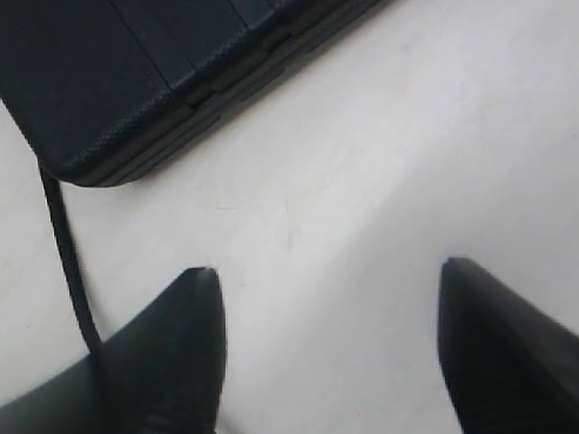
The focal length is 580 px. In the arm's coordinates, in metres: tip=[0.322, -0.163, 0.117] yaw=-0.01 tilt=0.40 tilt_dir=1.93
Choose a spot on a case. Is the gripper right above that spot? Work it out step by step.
Case: at (127, 27)
Going straight down, the gripper lands at: (376, 252)
Gap right in the image: about -0.092 m
Gap up in the image: about 0.089 m
Image right, in the arm's axes = (cos(yaw), sin(yaw)) = (cos(-0.01), sin(-0.01)) = (1.000, -0.010)
Image up, in the arm's axes = (-sin(yaw), cos(yaw)) = (0.010, 1.000)
Move = gap right * image right + gap up * image up = -0.092 * (1.000, -0.010) + 0.089 * (0.010, 1.000) = (-0.091, 0.090) m
New position = tip + move = (0.322, -0.163) + (-0.091, 0.090) = (0.231, -0.073) m
Distance to move = sqrt((-0.091)^2 + 0.090^2) = 0.128 m
Lined up (within 0.02 m)? 0.128 >= 0.02, so no
